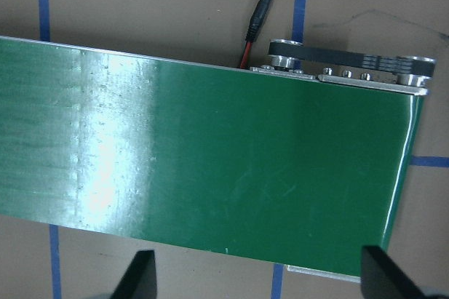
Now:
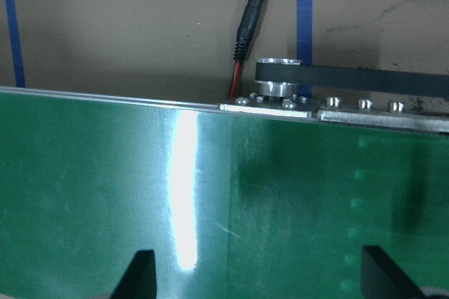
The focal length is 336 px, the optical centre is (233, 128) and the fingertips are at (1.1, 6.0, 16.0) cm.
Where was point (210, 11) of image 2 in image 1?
[229, 2]
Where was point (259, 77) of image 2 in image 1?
[272, 52]
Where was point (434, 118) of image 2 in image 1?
[387, 83]
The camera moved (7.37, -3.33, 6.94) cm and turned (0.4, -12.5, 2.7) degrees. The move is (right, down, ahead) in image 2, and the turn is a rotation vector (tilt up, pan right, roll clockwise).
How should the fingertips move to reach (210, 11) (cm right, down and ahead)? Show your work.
In image 1: (229, 2)
Lens distortion: small
With the camera's turn undone = (229, 2) rotated by (-0.4, 12.5, -2.7) degrees = (297, 1)
Shift in x = 297 - 210 = 87 px
Pixels from centre = 297 - 233 = 64 px
Depth = (focal length * move right - pixels from centre * move ahead) / shift = (336 * 7.37 - 64 * 6.94) / 87 = (2476.32 - 444.16) / 87 = 2032.16 / 87 = 23.4 cm
Right of the camera = (x - centre x) * depth / focal length = (210 - 233) * 23.4 / 336 = -1.6 cm
Down from the camera = (y - centre y) * depth / focal length = (11 - 128) * 23.4 / 336 = -8.1 cm
Offset = (right, down, depth) - fingertips = (-1.6, -8.1, 23.4) - (1.1, 6.0, 16.0) = (-2.7, -14.1, 7.4) cm
Between the fingers? no
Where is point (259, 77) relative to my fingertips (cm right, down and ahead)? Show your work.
In image 1: (272, 52)
Lens distortion: small
With the camera's turn undone = (272, 52) rotated by (-0.4, 12.5, -2.7) degrees = (345, 47)
Shift in x = 345 - 259 = 86 px
Pixels from centre = 345 - 233 = 112 px
Depth = (focal length * move right - pixels from centre * move ahead) / shift = (336 * 7.37 - 112 * 6.94) / 86 = (2476.32 - 777.28) / 86 = 1699.04 / 86 = 19.8 cm
Right of the camera = (x - centre x) * depth / focal length = (259 - 233) * 19.8 / 336 = 1.5 cm
Down from the camera = (y - centre y) * depth / focal length = (77 - 128) * 19.8 / 336 = -3.0 cm
Offset = (right, down, depth) - fingertips = (1.5, -3.0, 19.8) - (1.1, 6.0, 16.0) = (0.4, -9.0, 3.8) cm
Between the fingers? no
